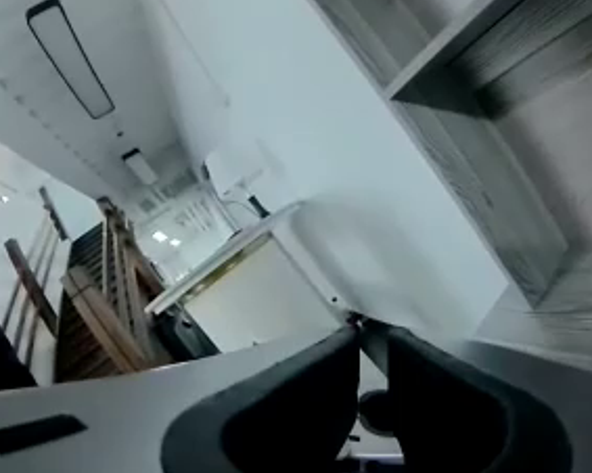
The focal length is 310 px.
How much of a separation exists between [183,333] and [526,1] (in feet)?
12.440

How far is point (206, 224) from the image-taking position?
17.297 feet

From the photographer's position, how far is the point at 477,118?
0.347m

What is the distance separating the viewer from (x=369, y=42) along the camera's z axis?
324 millimetres

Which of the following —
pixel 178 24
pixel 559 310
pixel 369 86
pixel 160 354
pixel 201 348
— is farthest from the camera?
pixel 201 348

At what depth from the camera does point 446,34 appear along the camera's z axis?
0.210m

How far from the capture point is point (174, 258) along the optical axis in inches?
198.99

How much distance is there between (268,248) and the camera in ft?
2.727

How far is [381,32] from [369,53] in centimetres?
4.3

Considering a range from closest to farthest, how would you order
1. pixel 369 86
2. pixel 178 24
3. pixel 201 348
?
pixel 369 86, pixel 178 24, pixel 201 348

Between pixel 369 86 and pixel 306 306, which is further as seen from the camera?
pixel 306 306

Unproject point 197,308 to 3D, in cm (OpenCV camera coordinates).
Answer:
(-24.3, 17.8, 80.3)

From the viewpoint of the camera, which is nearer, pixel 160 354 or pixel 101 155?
pixel 160 354

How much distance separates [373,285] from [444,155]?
0.942 m

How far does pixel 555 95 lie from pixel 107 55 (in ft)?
9.446

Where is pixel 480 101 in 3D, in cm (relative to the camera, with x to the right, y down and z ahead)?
(24.1, -17.7, 34.6)

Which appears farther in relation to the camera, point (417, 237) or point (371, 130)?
point (417, 237)

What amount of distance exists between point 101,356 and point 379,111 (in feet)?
12.666

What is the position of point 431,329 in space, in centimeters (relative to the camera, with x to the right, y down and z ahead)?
(44.9, 33.4, 101.9)

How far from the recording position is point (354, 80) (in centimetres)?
55.7

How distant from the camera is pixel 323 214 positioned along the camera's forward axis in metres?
1.184

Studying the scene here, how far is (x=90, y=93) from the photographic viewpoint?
1.986 m

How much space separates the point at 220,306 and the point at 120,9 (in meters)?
2.236
